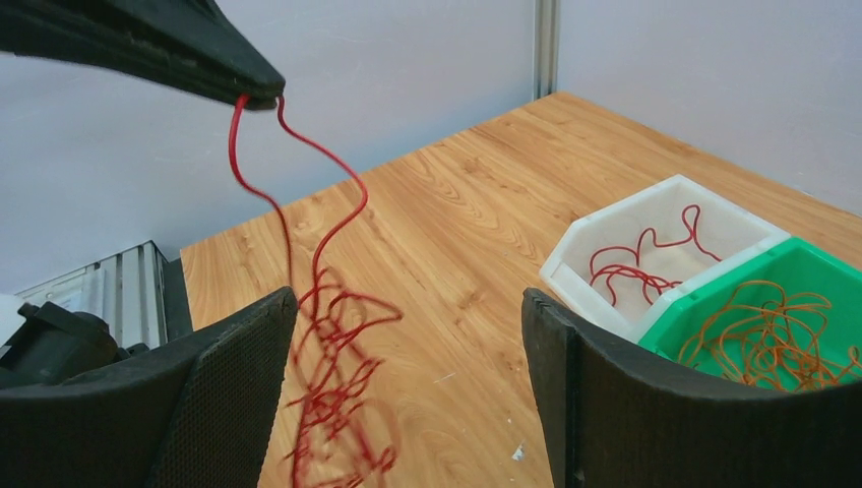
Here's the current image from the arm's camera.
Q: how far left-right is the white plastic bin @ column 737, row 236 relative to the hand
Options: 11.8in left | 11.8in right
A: 11.8in right
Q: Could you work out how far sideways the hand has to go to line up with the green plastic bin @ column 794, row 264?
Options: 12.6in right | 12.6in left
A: 12.6in right
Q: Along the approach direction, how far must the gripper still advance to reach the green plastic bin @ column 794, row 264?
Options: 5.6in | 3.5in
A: 5.6in
